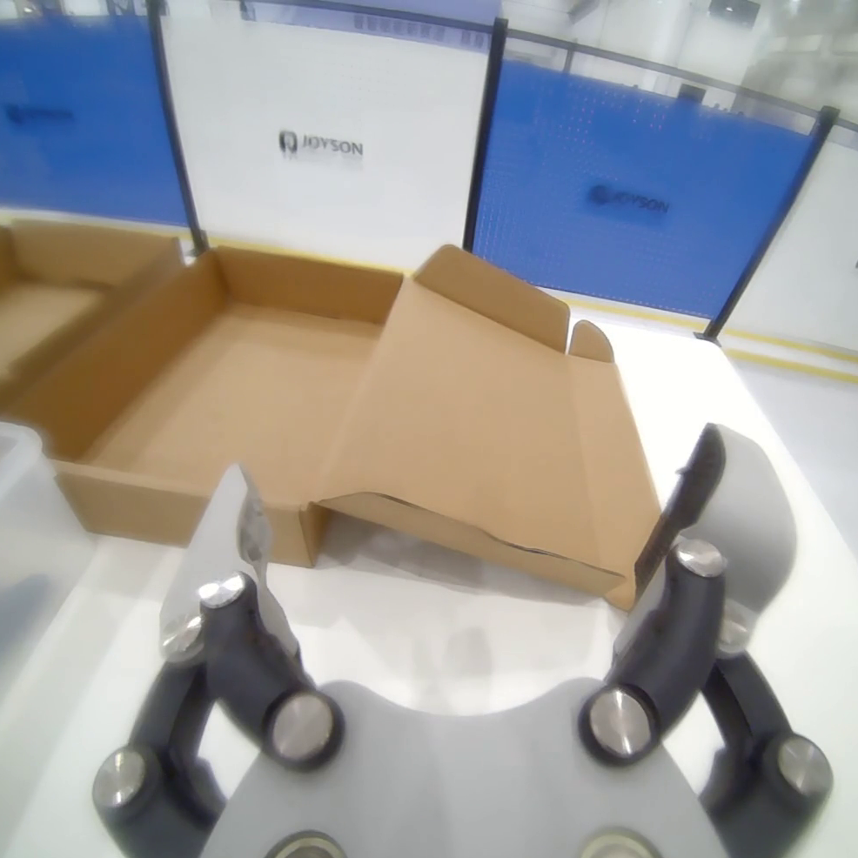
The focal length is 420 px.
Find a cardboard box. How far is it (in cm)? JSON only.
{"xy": [438, 406], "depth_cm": 33.6}
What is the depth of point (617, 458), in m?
0.396
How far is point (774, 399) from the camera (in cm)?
221.2
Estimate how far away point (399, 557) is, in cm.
29.6
